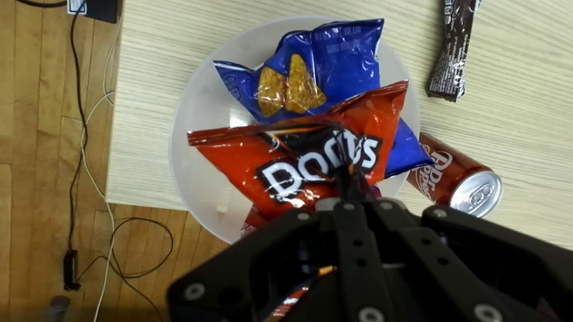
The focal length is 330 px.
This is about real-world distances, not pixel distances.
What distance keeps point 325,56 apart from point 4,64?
41.08 inches

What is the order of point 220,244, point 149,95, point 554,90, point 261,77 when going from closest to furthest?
point 261,77 → point 149,95 → point 554,90 → point 220,244

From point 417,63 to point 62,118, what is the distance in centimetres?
100.7

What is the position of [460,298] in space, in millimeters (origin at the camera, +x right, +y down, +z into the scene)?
(38, 31, 73)

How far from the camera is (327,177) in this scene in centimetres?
15.9

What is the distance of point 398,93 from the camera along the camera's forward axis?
17.1 cm

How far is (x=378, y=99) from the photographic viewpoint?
171mm

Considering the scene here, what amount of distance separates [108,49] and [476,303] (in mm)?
1062

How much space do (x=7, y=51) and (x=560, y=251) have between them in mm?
1170

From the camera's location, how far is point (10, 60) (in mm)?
877

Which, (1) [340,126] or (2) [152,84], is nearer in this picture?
(1) [340,126]

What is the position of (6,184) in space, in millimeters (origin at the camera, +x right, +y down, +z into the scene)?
(-863, 72, 1006)

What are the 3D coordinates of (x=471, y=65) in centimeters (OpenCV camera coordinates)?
(19.7, -10.3, 35.5)

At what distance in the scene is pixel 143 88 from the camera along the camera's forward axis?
0.29 metres

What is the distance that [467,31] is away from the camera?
31.7 cm

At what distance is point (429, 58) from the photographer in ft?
1.12

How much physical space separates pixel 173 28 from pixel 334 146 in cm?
20.1

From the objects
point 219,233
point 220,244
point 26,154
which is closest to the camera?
point 219,233

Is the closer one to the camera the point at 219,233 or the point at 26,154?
the point at 219,233

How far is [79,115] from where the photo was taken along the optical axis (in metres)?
0.97

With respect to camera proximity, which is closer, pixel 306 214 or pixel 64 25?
pixel 306 214

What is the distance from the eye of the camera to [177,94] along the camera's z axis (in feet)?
1.00

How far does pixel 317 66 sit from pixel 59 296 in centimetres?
141.9
